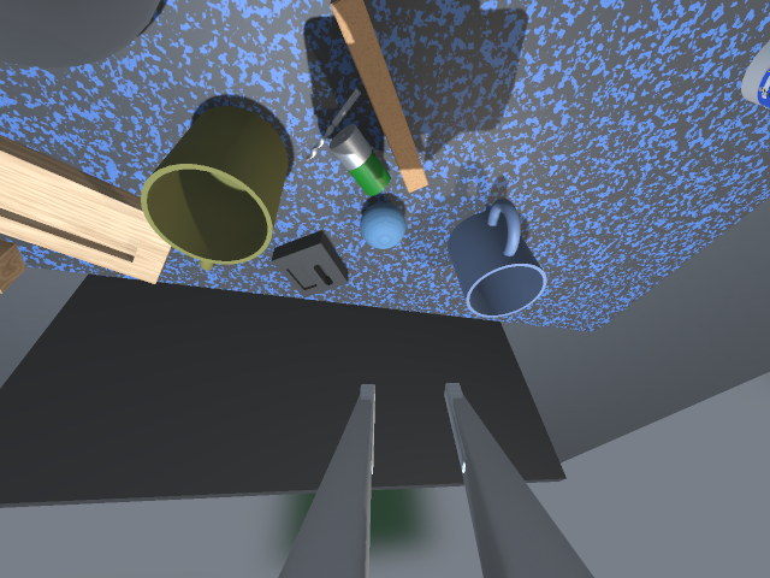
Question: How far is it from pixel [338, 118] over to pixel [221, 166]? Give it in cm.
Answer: 10.4

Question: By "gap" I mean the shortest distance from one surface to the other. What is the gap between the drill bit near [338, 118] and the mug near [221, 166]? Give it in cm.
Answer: 1.5

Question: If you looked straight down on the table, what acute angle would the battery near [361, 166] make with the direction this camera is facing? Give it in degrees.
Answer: 28

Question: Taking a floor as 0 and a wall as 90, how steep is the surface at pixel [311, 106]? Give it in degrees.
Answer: 0

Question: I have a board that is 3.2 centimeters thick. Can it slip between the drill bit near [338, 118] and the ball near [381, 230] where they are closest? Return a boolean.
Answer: true

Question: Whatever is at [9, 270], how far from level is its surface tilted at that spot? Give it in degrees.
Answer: 90

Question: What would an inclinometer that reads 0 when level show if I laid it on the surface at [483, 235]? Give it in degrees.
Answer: 90

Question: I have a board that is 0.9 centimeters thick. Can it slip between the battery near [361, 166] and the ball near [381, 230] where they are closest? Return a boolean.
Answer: true

